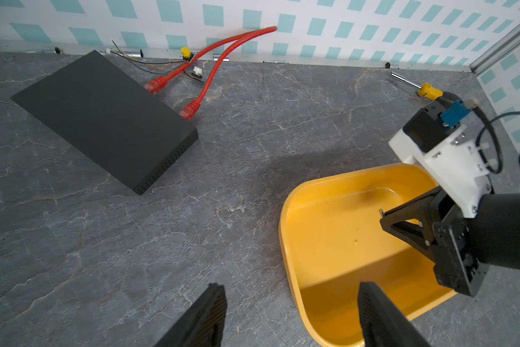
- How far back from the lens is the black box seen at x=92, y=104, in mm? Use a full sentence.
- The black box seen at x=92, y=104 sits 239 millimeters from the camera.
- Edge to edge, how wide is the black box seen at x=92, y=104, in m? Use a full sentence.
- To fit around the black box seen at x=92, y=104, the fingers should spread 0.10 meters.
